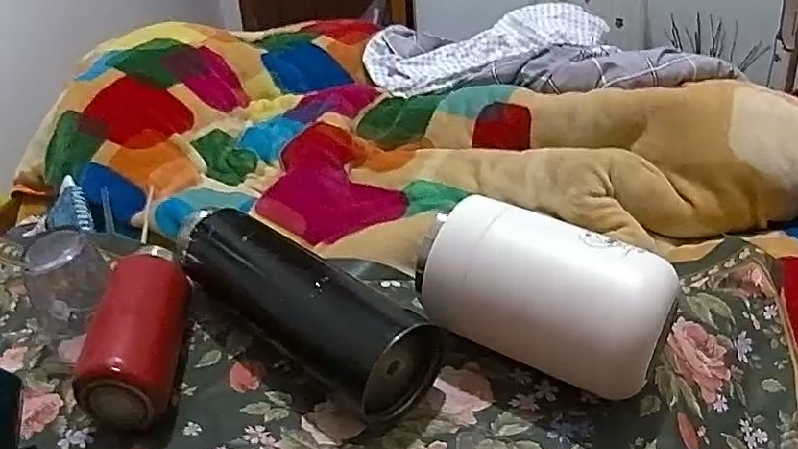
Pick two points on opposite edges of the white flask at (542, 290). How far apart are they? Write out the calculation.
True size ≈ 7.9 cm
Edges: (514, 361), (569, 224)
Size in pixels = sqrt((569 - 514)^2 + (361 - 224)^2) = 148 px
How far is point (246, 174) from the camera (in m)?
0.799
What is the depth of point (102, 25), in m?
1.770
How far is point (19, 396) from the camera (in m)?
0.281
